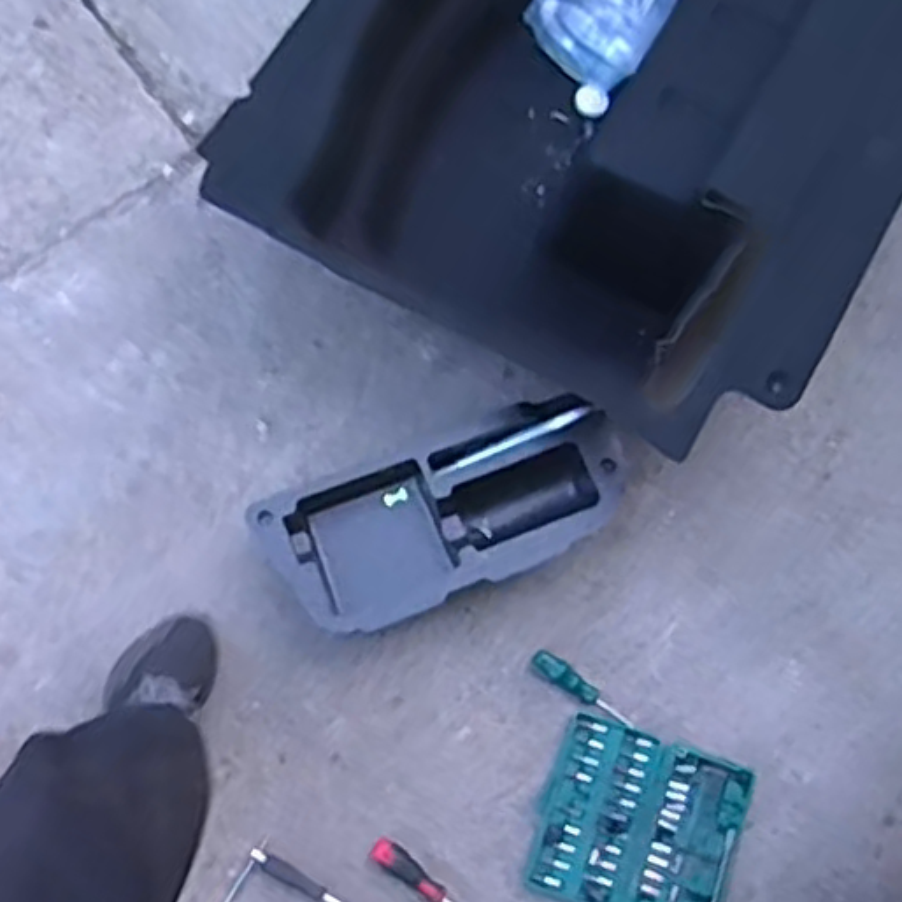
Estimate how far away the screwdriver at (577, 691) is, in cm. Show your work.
Opposite edges: (530, 660), (635, 727)
Actual size parallel to the image plane ~ 16.5 cm
Apparent size = sqrt((635 - 530)**2 + (727 - 660)**2) = 125 px
Focal length ~ 1050 px
Depth = focal length * actual size / apparent size = 1050 * 16.5 / 125 = 138.6 cm
